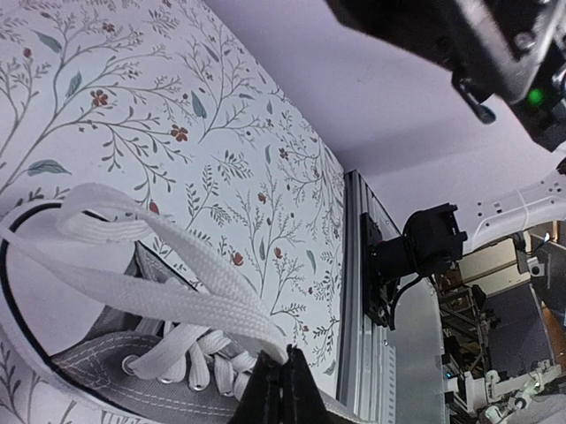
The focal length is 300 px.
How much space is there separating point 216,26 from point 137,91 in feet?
0.75

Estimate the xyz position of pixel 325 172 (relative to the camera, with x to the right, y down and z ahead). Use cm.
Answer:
(6.9, -5.4, 46.2)

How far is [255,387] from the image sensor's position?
0.07 meters

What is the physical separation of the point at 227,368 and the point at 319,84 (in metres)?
0.47

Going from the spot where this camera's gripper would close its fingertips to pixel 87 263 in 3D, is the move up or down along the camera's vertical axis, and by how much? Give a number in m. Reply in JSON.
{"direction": "up", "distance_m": 0.029}

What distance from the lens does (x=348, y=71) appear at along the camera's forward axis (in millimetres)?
464

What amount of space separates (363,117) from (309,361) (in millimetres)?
425

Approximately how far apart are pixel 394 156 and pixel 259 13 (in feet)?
1.21

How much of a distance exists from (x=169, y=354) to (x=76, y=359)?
37 millimetres

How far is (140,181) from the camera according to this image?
0.628ft

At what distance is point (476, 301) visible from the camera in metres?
2.81

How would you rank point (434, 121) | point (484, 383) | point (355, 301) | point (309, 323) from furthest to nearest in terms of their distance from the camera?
point (484, 383)
point (434, 121)
point (355, 301)
point (309, 323)

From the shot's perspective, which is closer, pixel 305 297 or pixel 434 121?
pixel 305 297

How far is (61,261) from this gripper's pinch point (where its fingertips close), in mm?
91

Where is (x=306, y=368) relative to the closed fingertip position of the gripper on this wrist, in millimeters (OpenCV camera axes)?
(7, -6, -16)

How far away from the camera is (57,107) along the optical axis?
15.3cm

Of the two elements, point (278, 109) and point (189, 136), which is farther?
point (278, 109)

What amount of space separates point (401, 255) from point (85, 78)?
17.01 inches

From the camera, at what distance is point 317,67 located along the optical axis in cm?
46.6

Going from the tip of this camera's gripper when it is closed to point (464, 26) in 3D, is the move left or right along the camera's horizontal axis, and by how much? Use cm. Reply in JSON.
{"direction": "right", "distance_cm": 5.5}

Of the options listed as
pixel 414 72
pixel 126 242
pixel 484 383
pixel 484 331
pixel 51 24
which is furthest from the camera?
pixel 484 331

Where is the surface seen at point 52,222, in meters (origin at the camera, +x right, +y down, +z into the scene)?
(-0.093, 0.006, 0.099)

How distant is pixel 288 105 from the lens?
0.45 meters

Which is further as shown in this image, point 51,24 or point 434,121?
point 434,121

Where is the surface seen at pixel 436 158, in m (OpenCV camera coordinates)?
(0.318, -0.100, 0.554)

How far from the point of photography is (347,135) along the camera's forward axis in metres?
0.55

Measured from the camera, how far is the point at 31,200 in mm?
125
